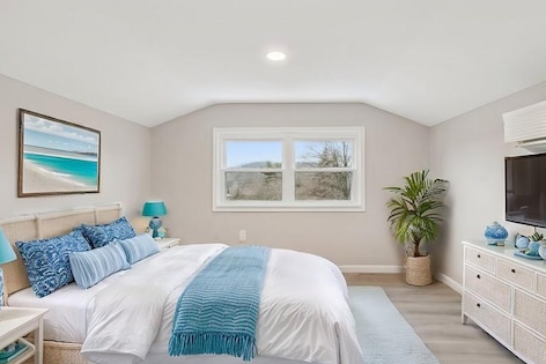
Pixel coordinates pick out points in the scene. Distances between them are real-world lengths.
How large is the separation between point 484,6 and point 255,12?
4.72ft

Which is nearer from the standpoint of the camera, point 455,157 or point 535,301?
point 535,301

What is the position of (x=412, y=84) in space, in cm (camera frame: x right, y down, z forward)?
(147, -102, 328)

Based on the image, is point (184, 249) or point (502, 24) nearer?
point (502, 24)

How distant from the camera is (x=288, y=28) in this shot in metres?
2.37

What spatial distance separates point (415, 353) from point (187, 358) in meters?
1.68

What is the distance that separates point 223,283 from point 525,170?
100 inches

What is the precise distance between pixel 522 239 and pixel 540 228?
0.18 metres

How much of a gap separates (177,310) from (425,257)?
3230 millimetres

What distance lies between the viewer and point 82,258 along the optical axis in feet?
8.09

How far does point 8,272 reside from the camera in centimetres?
232

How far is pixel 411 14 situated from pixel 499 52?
81 cm

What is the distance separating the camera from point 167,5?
208 cm

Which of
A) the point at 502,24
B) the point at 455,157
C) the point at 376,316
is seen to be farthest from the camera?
the point at 455,157

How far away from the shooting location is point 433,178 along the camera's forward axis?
14.2 feet

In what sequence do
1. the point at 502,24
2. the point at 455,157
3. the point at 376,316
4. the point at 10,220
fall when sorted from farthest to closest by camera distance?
the point at 455,157 > the point at 376,316 > the point at 10,220 > the point at 502,24

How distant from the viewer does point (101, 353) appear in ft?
6.66

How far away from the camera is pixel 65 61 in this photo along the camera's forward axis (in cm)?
253

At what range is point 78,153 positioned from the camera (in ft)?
10.5

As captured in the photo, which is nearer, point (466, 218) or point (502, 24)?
point (502, 24)

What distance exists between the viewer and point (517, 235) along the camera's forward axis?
267cm

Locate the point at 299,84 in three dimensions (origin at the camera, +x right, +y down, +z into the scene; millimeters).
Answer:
(308, -1111, 3648)

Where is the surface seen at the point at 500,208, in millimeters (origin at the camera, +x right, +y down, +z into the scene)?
(2200, 256, 2981)
